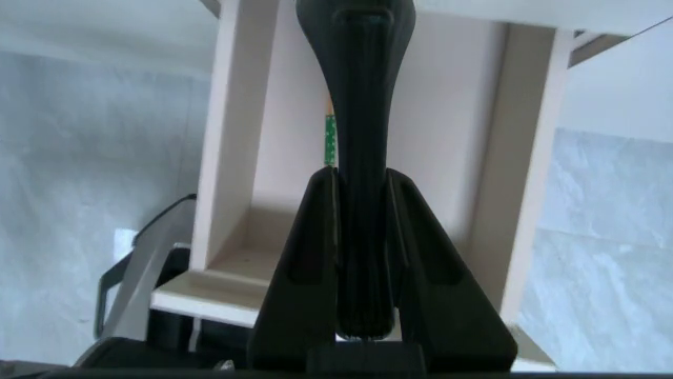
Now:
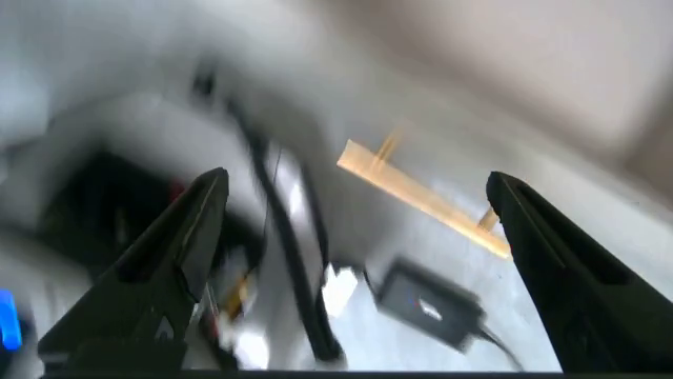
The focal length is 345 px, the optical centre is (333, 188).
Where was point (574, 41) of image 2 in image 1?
[422, 166]
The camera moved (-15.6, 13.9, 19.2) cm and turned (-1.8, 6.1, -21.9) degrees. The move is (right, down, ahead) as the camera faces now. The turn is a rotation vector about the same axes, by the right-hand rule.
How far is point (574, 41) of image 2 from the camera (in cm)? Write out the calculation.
Match in image 1: (422, 166)
Lens distortion: small
Corrected for the turn = (422, 166) rotated by (1.8, -6.1, 21.9) degrees = (388, 183)
Disparity in x = 388 - 574 = -186 px
Pixels from centre = 388 - 333 = 55 px
Depth = (focal length · move right - pixels from centre · move ahead) / disparity = (345 · (-15.6) - 55 · 19.2) / (-186) = (-5382 - 1056) / (-186) = -6438 / (-186) = 34.6 cm
